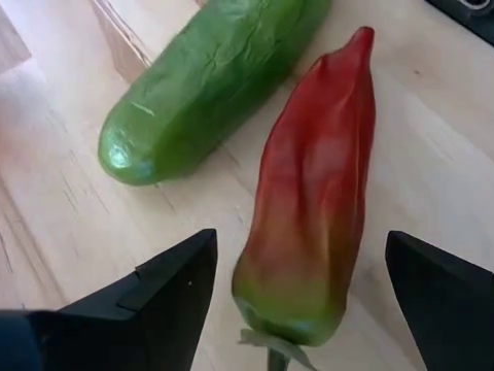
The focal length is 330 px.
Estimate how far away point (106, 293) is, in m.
0.064
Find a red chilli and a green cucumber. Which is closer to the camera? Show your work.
Red chilli: pixel (317, 186), depth ≈ 10.3 cm
Green cucumber: pixel (209, 87), depth ≈ 12.4 cm
Depths: 10.3 < 12.4
Answer: red chilli
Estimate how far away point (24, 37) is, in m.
0.181
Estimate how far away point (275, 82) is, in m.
0.148
